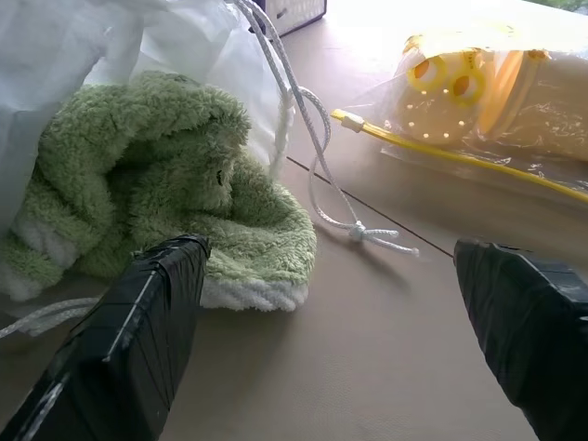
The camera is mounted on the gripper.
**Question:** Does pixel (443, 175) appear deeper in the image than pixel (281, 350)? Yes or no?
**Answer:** Yes.

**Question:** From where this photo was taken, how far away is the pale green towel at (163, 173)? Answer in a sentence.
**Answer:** I'd say 13.3 centimetres.

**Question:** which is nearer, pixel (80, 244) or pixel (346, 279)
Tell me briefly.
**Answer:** Pixel (80, 244), it seems.

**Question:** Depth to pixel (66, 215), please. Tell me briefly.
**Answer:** Around 11.7 centimetres.

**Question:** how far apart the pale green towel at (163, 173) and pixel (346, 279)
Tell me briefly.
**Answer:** Roughly 8.4 centimetres in a straight line.

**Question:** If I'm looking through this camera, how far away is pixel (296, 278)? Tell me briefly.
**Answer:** Around 13.7 centimetres.

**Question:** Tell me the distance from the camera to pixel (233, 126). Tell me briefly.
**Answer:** Maybe 12.1 centimetres.

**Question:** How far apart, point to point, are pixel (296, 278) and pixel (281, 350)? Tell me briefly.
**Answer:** Approximately 2.6 centimetres.

